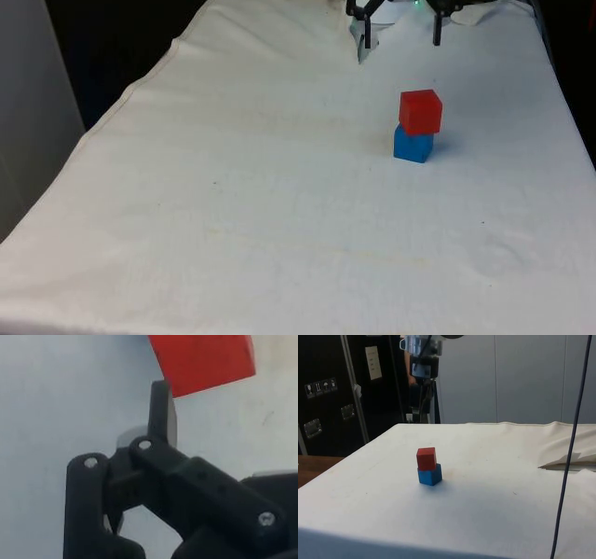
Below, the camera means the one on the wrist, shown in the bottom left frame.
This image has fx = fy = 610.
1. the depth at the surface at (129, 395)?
45.9 centimeters
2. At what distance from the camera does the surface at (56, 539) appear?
53.2 centimeters
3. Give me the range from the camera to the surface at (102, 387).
45.9 centimeters
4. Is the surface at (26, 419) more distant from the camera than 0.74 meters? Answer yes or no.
no
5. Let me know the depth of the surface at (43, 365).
45.6 centimeters
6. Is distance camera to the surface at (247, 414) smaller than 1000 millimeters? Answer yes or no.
yes
